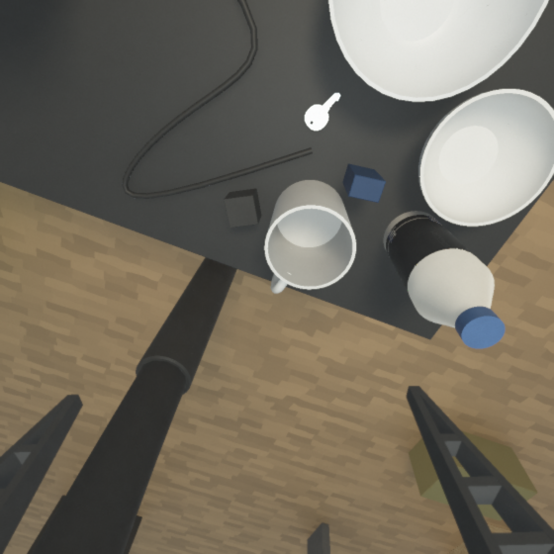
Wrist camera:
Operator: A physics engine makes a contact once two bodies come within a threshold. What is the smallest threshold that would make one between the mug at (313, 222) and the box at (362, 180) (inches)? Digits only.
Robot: 0.5
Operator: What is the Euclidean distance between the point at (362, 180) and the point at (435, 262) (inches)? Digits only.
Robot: 4.1
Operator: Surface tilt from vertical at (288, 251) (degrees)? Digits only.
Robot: 0
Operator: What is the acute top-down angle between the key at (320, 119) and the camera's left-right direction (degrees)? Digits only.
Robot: 44
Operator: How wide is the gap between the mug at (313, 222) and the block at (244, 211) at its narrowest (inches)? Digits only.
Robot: 0.6
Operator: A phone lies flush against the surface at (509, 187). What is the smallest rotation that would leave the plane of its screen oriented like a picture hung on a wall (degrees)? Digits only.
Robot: 35
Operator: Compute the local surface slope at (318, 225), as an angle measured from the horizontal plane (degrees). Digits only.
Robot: 0
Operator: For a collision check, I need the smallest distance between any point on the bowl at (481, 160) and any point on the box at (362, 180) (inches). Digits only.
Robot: 1.4
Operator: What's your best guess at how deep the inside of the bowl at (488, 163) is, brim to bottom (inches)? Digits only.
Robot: 1.8
